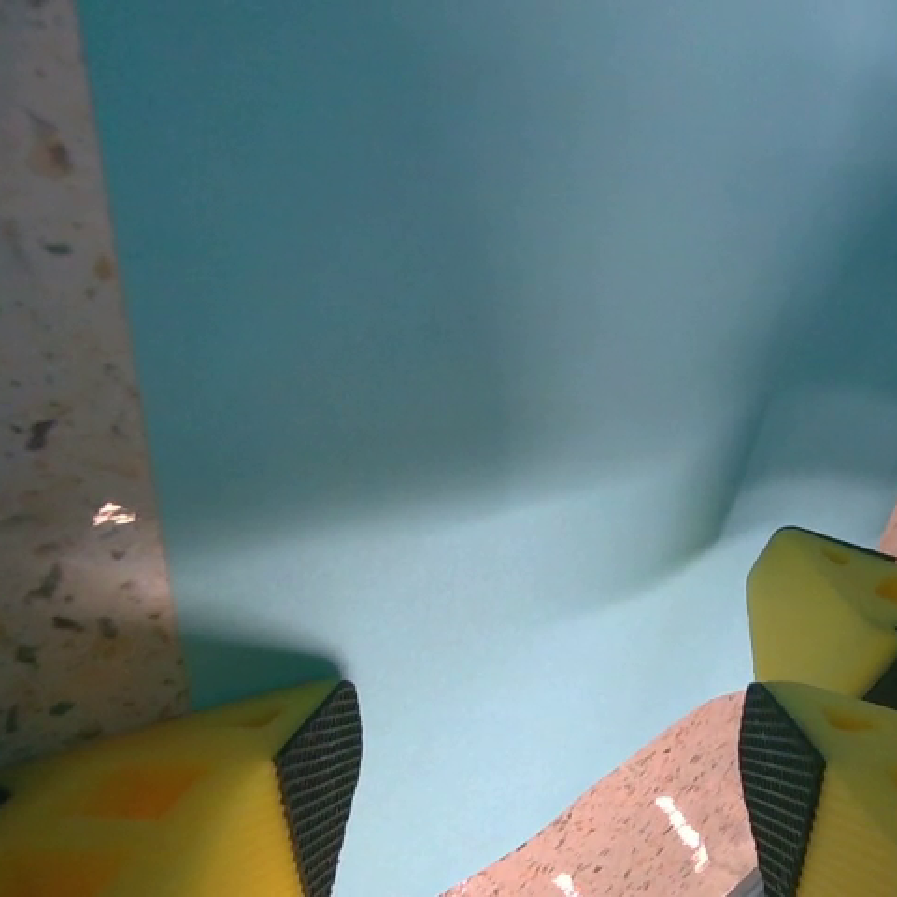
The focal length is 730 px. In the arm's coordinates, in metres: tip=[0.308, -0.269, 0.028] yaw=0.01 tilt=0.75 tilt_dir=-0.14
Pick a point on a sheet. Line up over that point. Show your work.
Sheet: pixel (501, 281)
Where the gripper would land: (463, 636)
Offset right in the image ≈ 0.008 m
Offset up in the image ≈ 0.050 m
Image right, in the arm's axes = (cos(yaw), sin(yaw)) = (cos(0.01), sin(0.01)) = (1.000, 0.010)
Image up, in the arm's axes = (-sin(yaw), cos(yaw)) = (-0.010, 1.000)
Move = offset right × image right + offset up × image up = 0.008 × (1.000, 0.010) + 0.050 × (-0.010, 1.000) = (0.007, 0.050) m
Target = tip + move = (0.308, -0.269) + (0.007, 0.050) = (0.315, -0.219) m
Length of the move = √(0.007² + 0.050²) = 0.050 m
Already lined up (within 0.02 m)? 0.050 ≥ 0.02, so no
